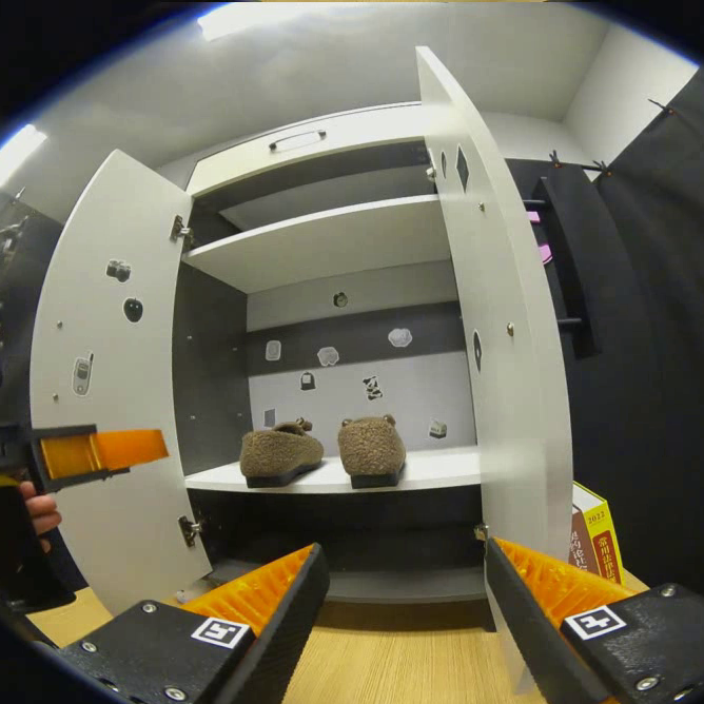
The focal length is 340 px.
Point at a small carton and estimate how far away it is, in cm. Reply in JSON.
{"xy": [594, 554], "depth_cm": 38.6}
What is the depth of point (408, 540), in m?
0.588
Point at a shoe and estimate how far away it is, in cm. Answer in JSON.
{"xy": [370, 441], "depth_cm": 36.5}
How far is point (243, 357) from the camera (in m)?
0.719
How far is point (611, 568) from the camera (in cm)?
38.3
